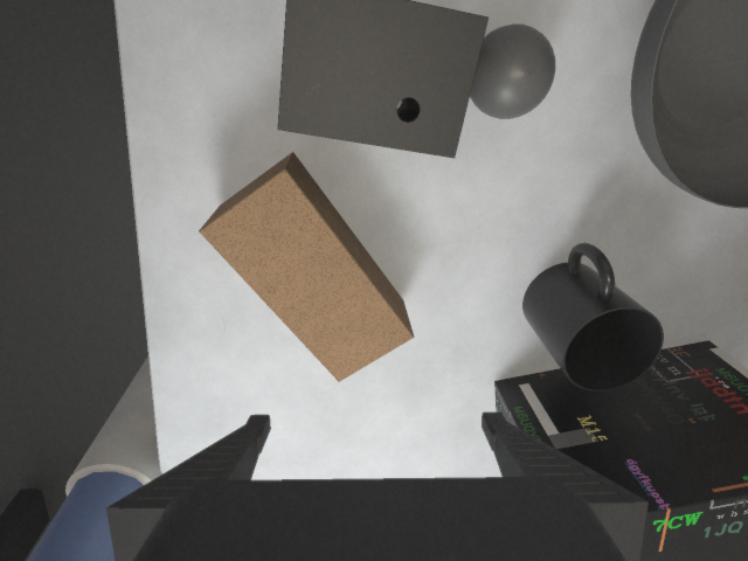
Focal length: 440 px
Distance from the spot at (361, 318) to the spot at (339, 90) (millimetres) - 158 mm
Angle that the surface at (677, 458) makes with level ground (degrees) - 90 degrees
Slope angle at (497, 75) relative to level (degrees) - 35 degrees
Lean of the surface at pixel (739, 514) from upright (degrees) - 90 degrees
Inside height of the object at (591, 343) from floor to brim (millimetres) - 78 mm
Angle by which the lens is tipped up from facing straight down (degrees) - 27 degrees
